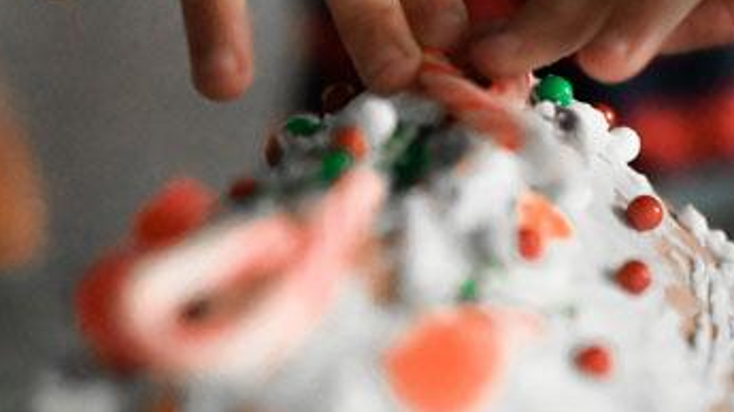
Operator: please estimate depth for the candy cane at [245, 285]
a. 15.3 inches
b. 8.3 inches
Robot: a
